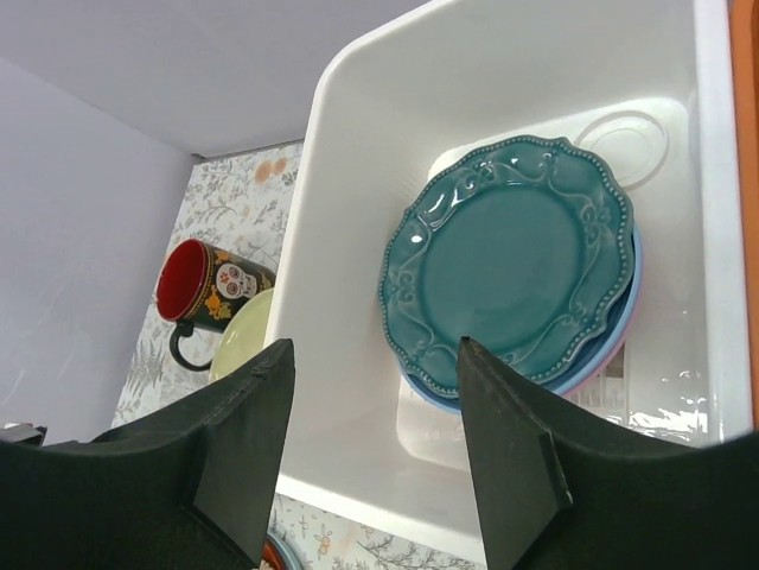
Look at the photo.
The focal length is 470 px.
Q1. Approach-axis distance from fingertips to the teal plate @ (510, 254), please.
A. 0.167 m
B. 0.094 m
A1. A

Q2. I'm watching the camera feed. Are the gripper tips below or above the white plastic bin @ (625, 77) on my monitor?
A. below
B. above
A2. A

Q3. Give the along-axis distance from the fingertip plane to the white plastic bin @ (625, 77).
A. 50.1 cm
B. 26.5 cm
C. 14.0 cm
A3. B

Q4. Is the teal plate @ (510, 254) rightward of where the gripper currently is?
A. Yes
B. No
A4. A

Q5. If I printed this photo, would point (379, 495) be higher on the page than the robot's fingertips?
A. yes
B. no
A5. B

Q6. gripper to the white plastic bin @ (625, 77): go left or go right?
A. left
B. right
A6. B

